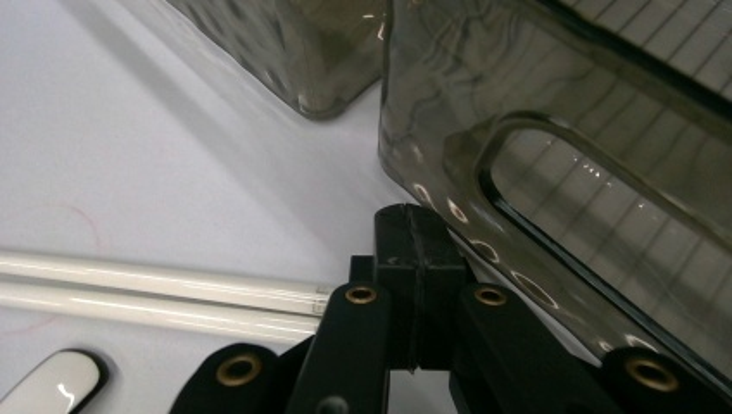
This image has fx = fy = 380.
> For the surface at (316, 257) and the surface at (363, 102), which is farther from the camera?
surface at (363, 102)
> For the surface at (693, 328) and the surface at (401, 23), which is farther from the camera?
surface at (693, 328)
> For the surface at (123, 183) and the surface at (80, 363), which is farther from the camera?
surface at (123, 183)
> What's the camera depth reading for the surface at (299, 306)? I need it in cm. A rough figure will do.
10
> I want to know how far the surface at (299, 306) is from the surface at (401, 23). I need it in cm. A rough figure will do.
7
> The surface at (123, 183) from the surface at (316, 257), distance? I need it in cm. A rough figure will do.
7
